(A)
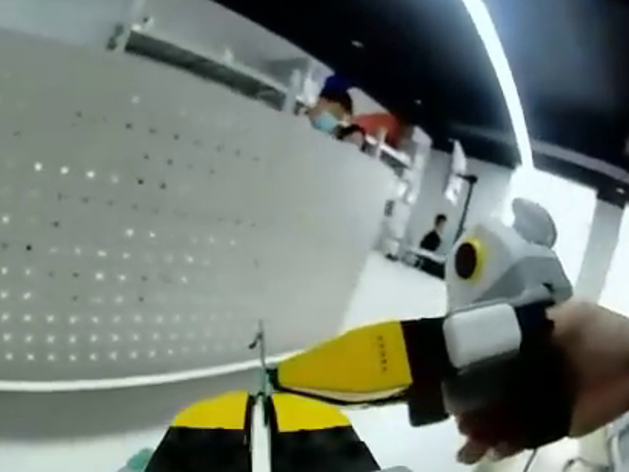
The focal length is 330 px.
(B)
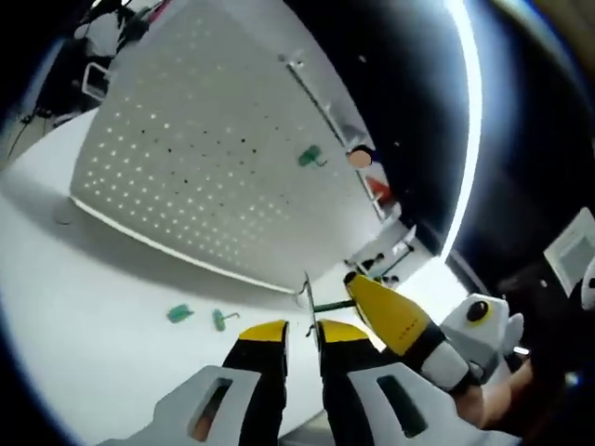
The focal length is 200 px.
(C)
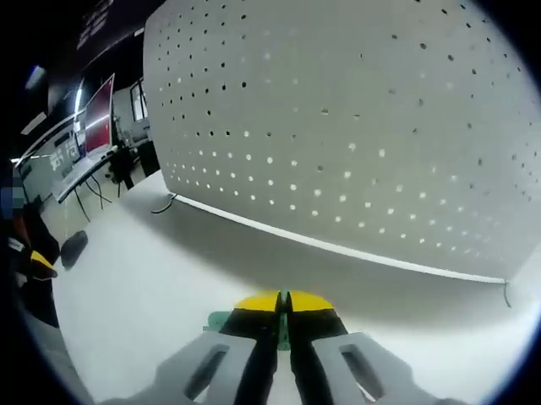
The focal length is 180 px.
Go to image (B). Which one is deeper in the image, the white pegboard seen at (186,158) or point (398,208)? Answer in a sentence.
Point (398,208) sits farther back.

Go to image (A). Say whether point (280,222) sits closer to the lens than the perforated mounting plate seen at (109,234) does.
No

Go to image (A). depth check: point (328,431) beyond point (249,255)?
No

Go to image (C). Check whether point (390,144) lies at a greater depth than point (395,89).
Yes

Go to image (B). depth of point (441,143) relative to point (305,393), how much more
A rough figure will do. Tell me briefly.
Close to 70 inches.

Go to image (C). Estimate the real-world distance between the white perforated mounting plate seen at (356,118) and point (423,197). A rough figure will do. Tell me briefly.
roughly 4 inches

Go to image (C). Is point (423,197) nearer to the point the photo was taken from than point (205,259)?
Yes

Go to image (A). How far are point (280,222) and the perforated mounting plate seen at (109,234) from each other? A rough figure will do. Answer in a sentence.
My estimate is 9 inches.

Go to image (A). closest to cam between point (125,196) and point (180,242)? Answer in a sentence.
I'd say point (125,196).

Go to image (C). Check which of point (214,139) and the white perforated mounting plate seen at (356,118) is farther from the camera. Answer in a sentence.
Point (214,139) is further.

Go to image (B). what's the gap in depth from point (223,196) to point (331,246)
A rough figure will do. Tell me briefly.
Roughly 10 inches farther from the camera.

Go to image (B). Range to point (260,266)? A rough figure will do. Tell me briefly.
Somewhere near 19 inches.

